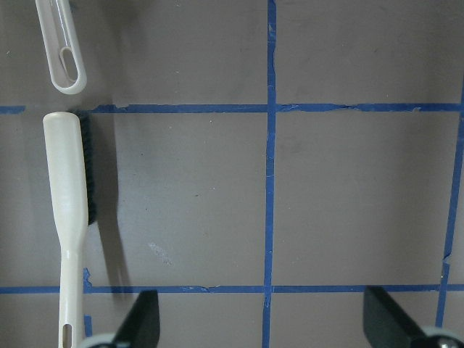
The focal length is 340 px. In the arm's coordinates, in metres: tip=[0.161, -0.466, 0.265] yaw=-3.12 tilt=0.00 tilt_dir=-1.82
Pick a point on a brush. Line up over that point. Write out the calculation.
Brush: pixel (68, 145)
Going straight down, the gripper lands at: (243, 196)
Error right in the picture: about -0.190 m
Error up in the picture: about 0.070 m
Picture right, in the arm's axes = (cos(yaw), sin(yaw)) = (cos(-3.12), sin(-3.12)) = (-1.000, -0.022)
Picture up, in the arm's axes = (-sin(yaw), cos(yaw)) = (0.022, -1.000)
Move = error right * picture right + error up * picture up = -0.190 * (-1.000, -0.022) + 0.070 * (0.022, -1.000) = (0.192, -0.066) m
Goal = tip + move = (0.161, -0.466) + (0.192, -0.066) = (0.353, -0.532) m
Length of the move = sqrt(0.192^2 + (-0.066)^2) = 0.203 m
Lined up before moving (within 0.02 m)? 0.203 >= 0.02, so no
